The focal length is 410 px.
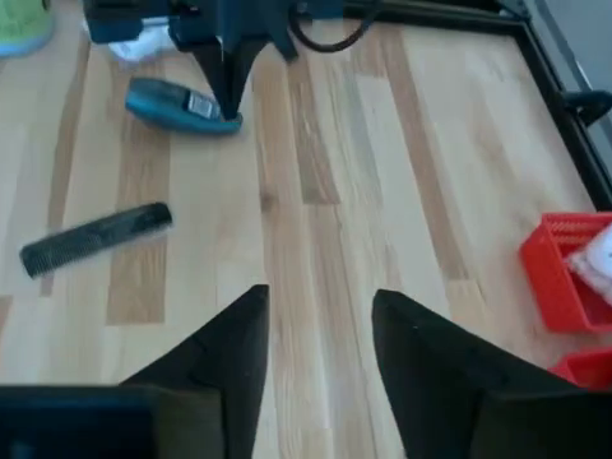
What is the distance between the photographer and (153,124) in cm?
41.1

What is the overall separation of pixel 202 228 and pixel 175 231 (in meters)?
0.024

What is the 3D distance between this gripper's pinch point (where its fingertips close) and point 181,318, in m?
0.261

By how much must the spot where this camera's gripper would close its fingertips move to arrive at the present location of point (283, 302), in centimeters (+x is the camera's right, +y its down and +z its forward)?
(-2.4, 4.6, 25.9)

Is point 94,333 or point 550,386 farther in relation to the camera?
point 94,333

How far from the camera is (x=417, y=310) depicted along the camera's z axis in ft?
0.294

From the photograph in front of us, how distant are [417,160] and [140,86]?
0.306m

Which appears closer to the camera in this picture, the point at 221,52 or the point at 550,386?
the point at 550,386

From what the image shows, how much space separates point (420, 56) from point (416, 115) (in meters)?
0.108

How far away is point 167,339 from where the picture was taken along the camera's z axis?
33.0cm

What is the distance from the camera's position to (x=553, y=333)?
420mm

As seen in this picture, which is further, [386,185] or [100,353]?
[386,185]

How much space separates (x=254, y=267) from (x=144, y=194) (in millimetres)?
125

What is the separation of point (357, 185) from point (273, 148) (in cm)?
9.8

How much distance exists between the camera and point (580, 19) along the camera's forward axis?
2.368 meters

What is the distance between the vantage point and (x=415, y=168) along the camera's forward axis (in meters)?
0.475

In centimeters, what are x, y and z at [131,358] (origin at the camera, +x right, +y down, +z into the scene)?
(-13.7, 10.2, 31.7)

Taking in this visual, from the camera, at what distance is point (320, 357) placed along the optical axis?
0.354 meters

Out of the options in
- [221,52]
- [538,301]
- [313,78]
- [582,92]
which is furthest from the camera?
[582,92]

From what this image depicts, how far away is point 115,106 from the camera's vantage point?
0.417 m

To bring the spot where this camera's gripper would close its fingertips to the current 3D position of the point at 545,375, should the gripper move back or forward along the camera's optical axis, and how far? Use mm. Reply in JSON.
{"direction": "back", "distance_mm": 46}

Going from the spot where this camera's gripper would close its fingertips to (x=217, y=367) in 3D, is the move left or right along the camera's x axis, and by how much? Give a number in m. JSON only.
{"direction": "left", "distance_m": 0.018}

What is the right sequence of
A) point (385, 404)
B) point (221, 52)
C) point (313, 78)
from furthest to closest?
point (313, 78), point (385, 404), point (221, 52)

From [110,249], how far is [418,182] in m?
0.324

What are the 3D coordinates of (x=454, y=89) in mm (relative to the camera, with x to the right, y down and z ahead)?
(193, -182, 552)

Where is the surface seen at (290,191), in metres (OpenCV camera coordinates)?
(-0.017, -0.038, 0.422)

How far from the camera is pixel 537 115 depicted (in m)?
0.567
